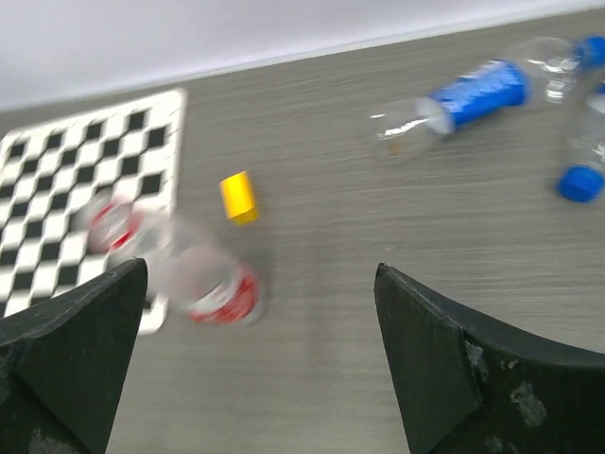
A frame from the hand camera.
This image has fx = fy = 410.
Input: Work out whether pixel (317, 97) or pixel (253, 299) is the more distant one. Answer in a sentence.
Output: Pixel (317, 97), it's more distant.
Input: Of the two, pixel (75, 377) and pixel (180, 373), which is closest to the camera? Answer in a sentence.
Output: Pixel (75, 377) is closer to the camera.
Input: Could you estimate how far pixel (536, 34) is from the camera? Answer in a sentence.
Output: It's about 0.470 m away.
